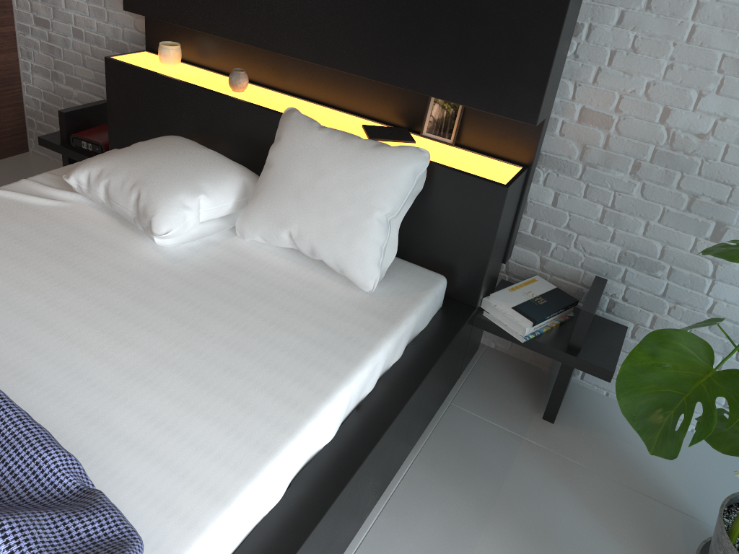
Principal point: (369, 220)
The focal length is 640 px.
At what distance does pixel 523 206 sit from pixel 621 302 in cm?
46

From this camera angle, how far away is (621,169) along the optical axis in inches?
78.5

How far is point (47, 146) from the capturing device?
2.85 meters

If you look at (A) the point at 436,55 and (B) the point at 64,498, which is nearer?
(B) the point at 64,498

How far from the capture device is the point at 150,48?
265 cm

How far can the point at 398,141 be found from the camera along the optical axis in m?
2.08

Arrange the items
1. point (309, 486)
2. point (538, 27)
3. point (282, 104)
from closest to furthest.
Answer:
1. point (309, 486)
2. point (538, 27)
3. point (282, 104)

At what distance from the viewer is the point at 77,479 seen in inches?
42.1

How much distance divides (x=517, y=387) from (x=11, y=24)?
2.87 m

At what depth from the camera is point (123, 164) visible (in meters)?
2.04

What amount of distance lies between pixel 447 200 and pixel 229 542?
3.78 ft

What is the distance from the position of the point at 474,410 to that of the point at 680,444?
1.07 m

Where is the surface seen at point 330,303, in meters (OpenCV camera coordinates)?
(-0.11, 0.24, 1.80)

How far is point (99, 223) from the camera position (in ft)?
6.60

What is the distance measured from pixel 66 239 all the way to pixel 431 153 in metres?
1.15

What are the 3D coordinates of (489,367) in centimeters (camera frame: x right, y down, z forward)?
(44, 54, 234)

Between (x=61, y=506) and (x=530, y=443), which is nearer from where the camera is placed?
(x=61, y=506)

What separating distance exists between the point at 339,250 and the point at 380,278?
17 cm

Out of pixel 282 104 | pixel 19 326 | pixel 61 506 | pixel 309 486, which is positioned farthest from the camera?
pixel 282 104

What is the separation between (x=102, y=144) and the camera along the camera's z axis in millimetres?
2724

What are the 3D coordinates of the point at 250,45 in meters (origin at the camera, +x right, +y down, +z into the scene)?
(-0.42, -0.62, 2.27)

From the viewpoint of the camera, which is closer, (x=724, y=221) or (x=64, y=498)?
(x=64, y=498)

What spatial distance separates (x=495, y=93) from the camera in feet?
6.26
